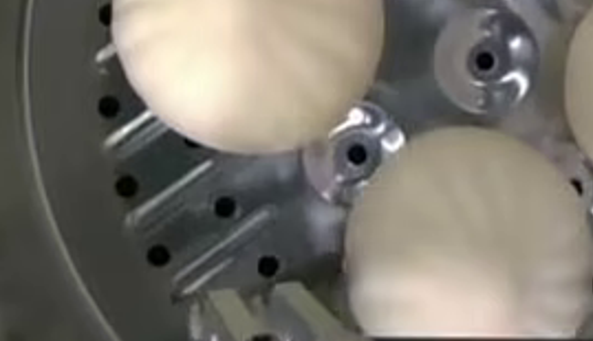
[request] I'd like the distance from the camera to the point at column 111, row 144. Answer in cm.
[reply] Around 23.8 cm
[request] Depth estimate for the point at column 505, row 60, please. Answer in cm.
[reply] Around 22.8 cm
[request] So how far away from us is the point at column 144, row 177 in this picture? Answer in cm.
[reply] Around 23.9 cm
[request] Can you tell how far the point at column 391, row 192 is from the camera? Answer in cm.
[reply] Around 23.3 cm
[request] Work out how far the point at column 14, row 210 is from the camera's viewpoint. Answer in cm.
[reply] Around 21.7 cm
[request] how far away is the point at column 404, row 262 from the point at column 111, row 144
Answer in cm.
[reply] Around 9.7 cm
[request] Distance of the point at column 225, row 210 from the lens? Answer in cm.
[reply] Around 24.1 cm
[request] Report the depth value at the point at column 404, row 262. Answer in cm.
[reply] Around 22.8 cm
